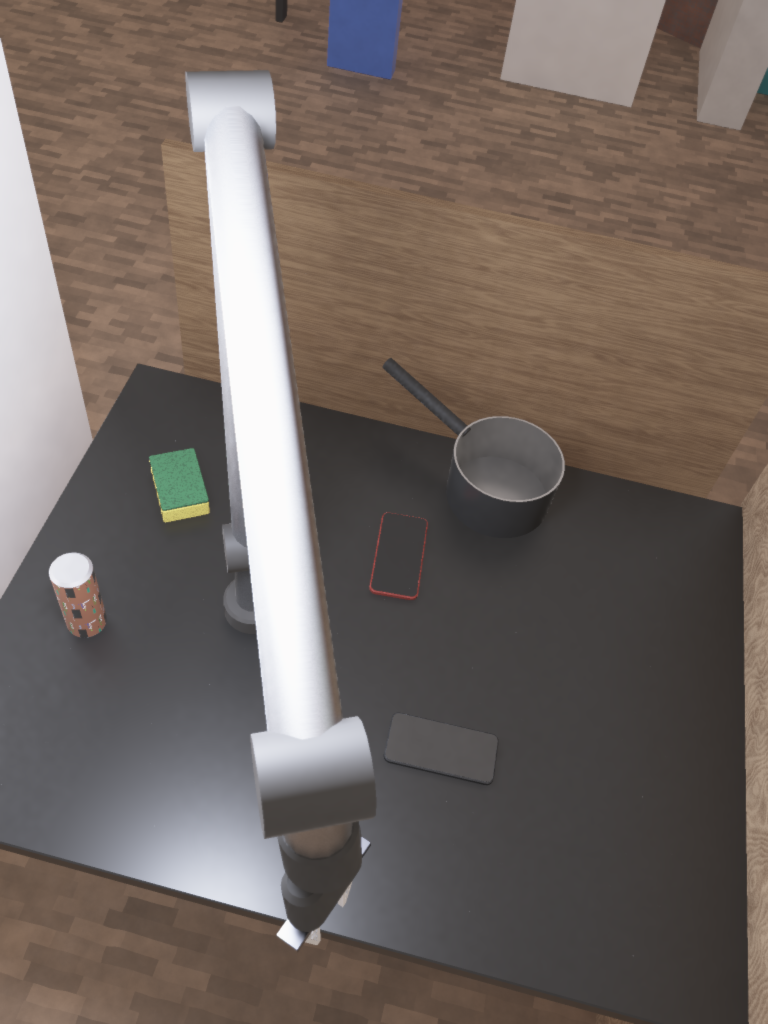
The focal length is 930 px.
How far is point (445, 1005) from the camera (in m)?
1.624
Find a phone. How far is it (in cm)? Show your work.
Pixel: (399, 556)
Endpoints: (376, 552), (422, 560)
Size in pixels = sqrt((422 - 376)^2 + (560 - 552)^2) = 47 px
True size ≈ 7.0 cm
Distance from the camera = focal length * true size / size in pixels = 930 * 7.0 / 47 = 138.5 cm
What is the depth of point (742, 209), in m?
3.217
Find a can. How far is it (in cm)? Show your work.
Pixel: (78, 594)
Endpoints: (59, 601), (98, 588)
Size in pixels = sqrt((98 - 59)^2 + (601 - 588)^2) = 41 px
True size ≈ 5.0 cm
Distance from the camera = focal length * true size / size in pixels = 930 * 5.0 / 41 = 113.4 cm
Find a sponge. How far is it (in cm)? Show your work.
Pixel: (179, 485)
Endpoints: (156, 490), (202, 479)
Size in pixels = sqrt((202 - 156)^2 + (490 - 479)^2) = 47 px
True size ≈ 7.0 cm
Distance from the camera = focal length * true size / size in pixels = 930 * 7.0 / 47 = 138.5 cm
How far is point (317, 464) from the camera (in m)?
1.484
